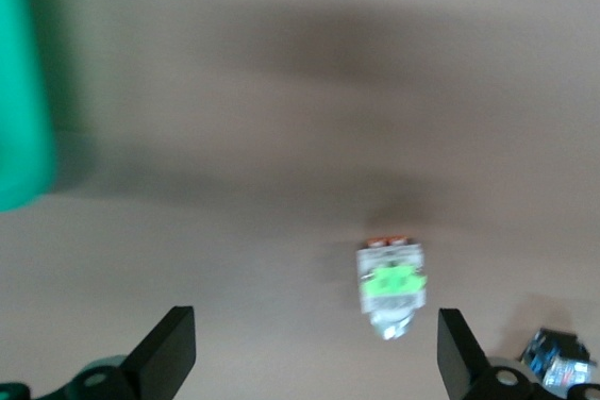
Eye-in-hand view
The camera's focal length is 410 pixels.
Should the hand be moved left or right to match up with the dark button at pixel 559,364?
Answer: right
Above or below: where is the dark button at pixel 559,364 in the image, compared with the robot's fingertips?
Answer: below
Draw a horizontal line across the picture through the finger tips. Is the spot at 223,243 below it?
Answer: no
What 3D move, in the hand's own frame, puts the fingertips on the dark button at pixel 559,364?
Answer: right by 16.6 cm / down by 9.6 cm / forward by 12.4 cm
